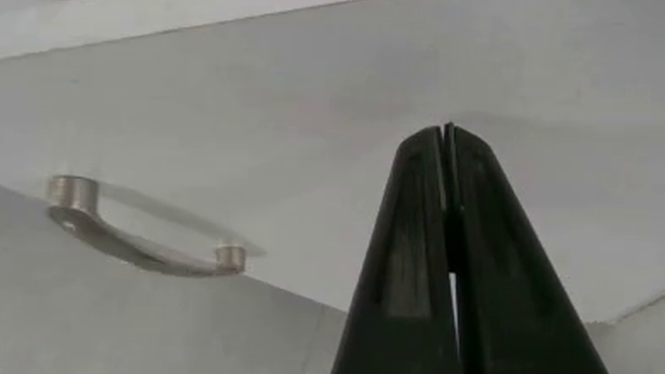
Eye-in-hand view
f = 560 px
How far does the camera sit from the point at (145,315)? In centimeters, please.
104.1
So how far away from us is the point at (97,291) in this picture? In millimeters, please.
1093
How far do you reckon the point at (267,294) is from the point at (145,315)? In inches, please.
9.5
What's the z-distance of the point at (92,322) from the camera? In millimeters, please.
1077
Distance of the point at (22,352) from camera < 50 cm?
nope
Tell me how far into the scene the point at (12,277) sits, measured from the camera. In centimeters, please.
117.6
